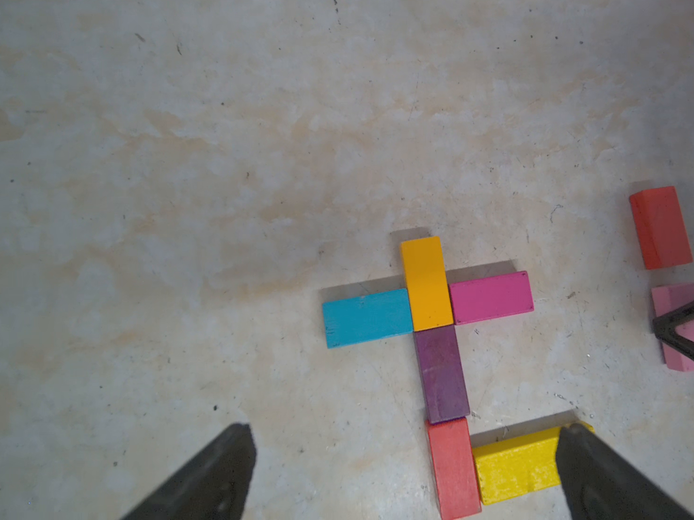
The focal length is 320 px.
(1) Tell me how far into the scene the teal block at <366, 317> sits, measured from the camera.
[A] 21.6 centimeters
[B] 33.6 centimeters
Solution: A
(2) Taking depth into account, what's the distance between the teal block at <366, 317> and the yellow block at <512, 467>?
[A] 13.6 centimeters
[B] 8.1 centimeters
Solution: A
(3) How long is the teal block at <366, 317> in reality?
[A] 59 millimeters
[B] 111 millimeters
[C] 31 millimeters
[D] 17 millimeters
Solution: A
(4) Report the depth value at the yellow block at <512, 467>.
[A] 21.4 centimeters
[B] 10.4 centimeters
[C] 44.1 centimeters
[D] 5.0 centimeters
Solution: A
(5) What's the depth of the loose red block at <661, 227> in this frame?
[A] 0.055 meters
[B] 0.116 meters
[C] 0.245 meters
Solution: C
